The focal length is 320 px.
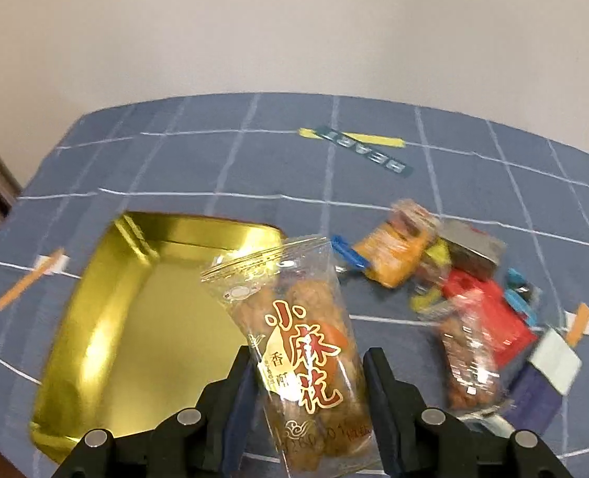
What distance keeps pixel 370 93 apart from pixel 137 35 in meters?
0.402

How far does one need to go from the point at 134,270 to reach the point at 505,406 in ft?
1.178

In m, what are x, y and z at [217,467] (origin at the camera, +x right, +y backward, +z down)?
(-0.019, -0.061, 0.053)

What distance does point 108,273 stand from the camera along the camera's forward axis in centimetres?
27.8

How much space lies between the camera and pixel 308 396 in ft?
0.326

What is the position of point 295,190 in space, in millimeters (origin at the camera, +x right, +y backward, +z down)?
(1, -353, -54)

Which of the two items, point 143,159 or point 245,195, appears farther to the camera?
point 143,159

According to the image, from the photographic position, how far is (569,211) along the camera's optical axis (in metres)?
0.323

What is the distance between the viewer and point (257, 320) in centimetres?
11.2

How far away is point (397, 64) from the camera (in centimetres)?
41.5

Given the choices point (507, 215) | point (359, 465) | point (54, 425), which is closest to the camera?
point (359, 465)

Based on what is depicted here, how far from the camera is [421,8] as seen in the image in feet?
1.102

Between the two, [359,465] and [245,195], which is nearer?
[359,465]

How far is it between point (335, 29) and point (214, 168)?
10.42 inches

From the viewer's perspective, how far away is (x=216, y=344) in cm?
25.2

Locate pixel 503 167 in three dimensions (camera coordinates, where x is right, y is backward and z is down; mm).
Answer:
(285, -372, -107)

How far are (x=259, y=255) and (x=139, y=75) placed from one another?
0.541 meters

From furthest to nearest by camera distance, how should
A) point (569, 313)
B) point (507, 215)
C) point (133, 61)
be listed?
point (133, 61)
point (507, 215)
point (569, 313)

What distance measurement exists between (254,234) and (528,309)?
0.832 ft

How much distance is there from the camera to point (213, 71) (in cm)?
47.3

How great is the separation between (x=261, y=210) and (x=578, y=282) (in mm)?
373

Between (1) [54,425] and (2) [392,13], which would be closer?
(1) [54,425]

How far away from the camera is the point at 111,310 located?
27.2 cm
